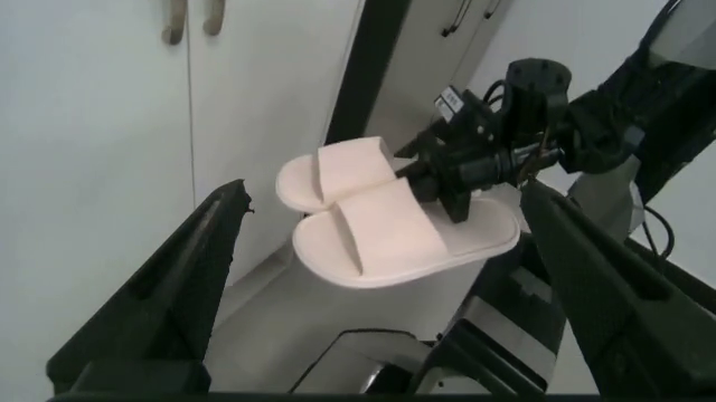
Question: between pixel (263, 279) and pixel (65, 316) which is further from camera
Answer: Pixel (263, 279).

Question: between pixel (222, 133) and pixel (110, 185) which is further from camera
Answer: Pixel (222, 133).

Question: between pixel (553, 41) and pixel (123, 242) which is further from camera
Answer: Pixel (553, 41).

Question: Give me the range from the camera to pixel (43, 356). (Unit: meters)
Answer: 0.295 m.

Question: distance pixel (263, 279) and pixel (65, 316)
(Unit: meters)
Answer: 0.510 m.

